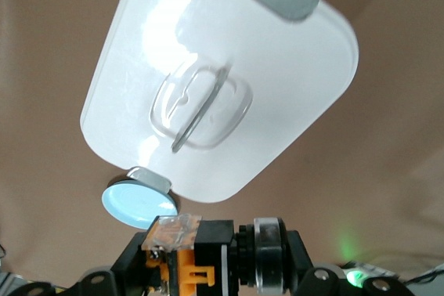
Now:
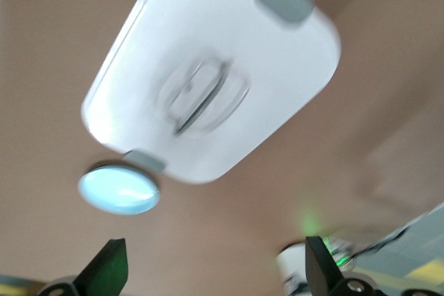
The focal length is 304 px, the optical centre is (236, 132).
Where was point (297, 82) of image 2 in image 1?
[309, 88]
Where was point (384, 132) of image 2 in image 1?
[431, 145]
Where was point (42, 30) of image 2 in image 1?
[51, 44]
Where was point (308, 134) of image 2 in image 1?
[338, 147]
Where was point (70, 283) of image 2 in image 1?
on the gripper
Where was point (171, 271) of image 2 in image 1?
hidden
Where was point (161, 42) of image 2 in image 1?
[149, 48]
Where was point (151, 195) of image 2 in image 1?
[170, 211]
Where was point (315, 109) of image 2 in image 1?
[344, 119]
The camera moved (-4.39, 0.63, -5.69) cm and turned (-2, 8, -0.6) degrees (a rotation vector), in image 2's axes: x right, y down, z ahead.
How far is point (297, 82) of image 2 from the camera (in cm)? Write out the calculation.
In image 1: (309, 88)
Lens distortion: small
Corrected for the turn = (309, 88) rotated by (2, -8, 0.6) degrees = (266, 79)
Parallax in x = 266 − 297 = -31 px
Pixels from centre = 266 − 236 = 30 px
Depth = (focal length × move right − pixels from centre × move ahead) ÷ parallax = (304 × (-4.39) − 30 × (-5.69)) ÷ (-31) = (-1334.56 − (-170.7)) ÷ (-31) = -1163.86 ÷ (-31) = 37.5 cm
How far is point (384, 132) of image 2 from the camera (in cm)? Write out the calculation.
In image 1: (431, 145)
Lens distortion: small
Corrected for the turn = (431, 145) rotated by (2, -8, 0.6) degrees = (375, 135)
Parallax in x = 375 − 384 = -9 px, too small to triangulate
Depth ≈ 64.6 cm
